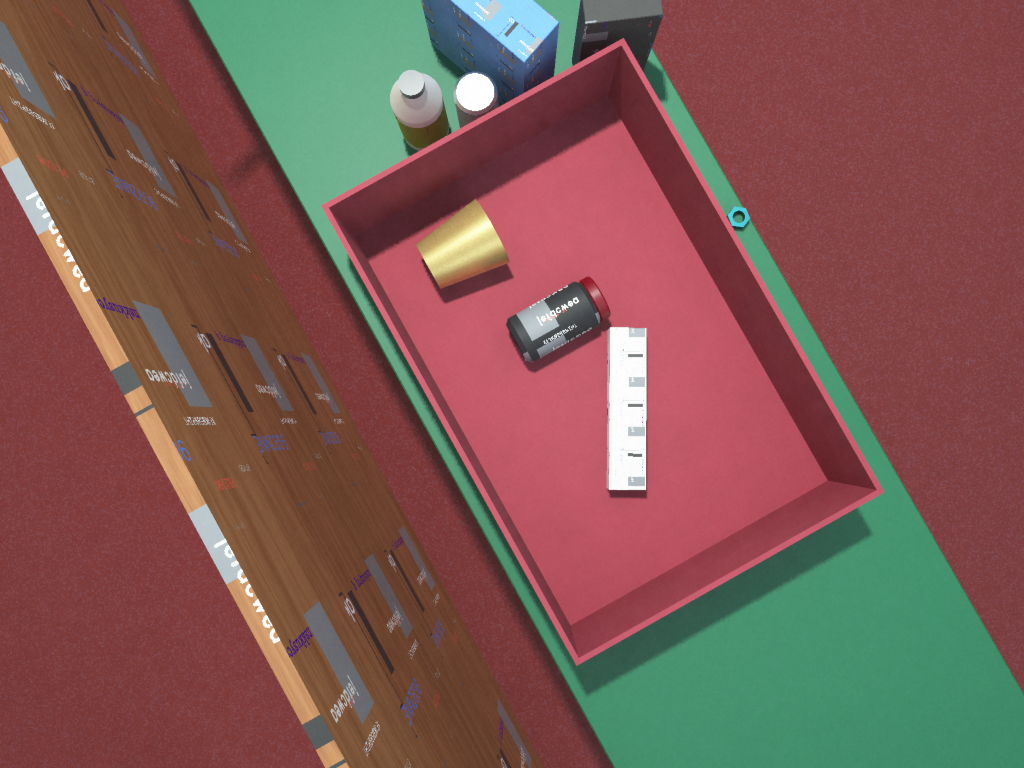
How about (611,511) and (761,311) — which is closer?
(761,311)

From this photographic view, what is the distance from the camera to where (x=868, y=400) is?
1924 mm

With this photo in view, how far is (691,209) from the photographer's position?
1152 mm

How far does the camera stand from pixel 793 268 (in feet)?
6.355

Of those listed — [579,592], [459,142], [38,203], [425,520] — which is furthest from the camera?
[425,520]

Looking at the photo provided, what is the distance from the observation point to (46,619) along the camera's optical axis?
1920 mm

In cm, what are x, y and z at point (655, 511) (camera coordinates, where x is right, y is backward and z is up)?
(18.8, -121.6, -16.7)

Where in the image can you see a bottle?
(419, 109)

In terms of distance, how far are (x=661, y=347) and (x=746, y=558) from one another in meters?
0.304

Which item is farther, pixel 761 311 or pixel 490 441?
pixel 490 441

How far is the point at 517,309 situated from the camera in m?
1.228

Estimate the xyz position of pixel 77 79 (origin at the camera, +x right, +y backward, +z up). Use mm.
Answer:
(-598, -1275, 419)

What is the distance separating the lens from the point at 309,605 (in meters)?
1.022

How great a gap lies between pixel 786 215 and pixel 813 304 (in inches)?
7.68

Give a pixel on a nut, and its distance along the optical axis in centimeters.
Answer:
(742, 214), 122.8 centimeters

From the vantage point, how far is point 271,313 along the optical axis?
1705 millimetres

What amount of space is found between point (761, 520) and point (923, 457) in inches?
35.10

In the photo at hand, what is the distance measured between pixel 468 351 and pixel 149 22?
1.259 meters

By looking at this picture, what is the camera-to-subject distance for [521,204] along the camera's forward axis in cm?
123.4
